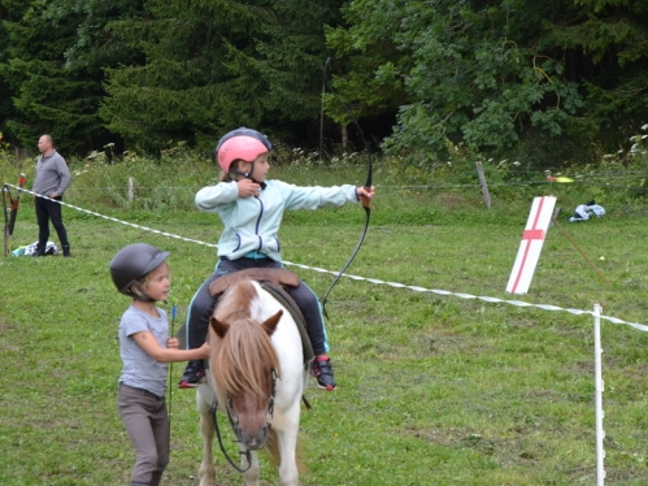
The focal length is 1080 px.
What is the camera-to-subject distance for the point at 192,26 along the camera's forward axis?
1362 inches

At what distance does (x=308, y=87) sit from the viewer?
1266 inches

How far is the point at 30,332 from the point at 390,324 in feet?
12.5

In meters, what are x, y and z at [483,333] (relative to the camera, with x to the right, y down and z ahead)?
(1.58, 0.90, 10.66)

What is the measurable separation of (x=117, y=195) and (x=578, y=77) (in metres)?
11.7

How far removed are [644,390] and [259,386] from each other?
4363mm

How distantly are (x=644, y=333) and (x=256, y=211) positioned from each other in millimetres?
5331

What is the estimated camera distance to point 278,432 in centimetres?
567

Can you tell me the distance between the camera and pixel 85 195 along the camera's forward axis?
25.0 metres

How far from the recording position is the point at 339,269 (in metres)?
14.4

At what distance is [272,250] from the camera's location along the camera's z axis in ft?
20.6

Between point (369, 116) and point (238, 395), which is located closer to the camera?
point (238, 395)

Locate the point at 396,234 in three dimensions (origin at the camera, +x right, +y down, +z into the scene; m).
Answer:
(1.25, -0.15, 18.54)

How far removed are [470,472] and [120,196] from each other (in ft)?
60.1

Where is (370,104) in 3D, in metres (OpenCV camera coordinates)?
(1.29, -3.81, 29.70)

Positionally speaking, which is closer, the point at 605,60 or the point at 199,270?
the point at 199,270

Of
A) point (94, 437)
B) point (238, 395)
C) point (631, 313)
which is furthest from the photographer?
point (631, 313)

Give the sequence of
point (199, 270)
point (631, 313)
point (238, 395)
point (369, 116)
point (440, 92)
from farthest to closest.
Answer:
1. point (369, 116)
2. point (440, 92)
3. point (199, 270)
4. point (631, 313)
5. point (238, 395)

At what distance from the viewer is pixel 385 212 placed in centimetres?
2159

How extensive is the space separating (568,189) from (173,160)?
10.7 meters

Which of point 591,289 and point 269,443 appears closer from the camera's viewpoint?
point 269,443

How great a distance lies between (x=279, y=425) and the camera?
563 centimetres

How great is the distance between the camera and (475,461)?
7.00 m
